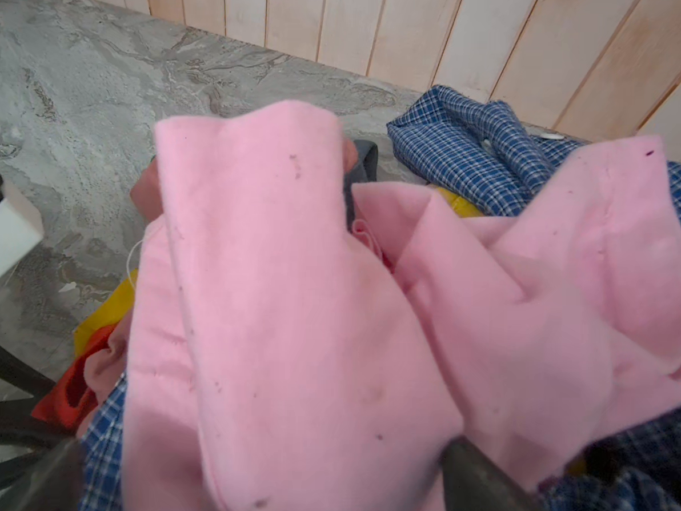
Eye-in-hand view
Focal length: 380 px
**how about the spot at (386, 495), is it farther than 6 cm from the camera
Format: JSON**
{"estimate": true}

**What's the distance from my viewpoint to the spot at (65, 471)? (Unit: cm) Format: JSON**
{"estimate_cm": 7.0}

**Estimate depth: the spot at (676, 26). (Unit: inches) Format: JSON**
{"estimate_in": 15.1}

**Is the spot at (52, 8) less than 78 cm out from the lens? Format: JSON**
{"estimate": true}

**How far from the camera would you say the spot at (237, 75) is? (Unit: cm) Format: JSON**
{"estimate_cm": 43.2}

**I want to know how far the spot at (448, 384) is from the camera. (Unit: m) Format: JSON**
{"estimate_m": 0.110}

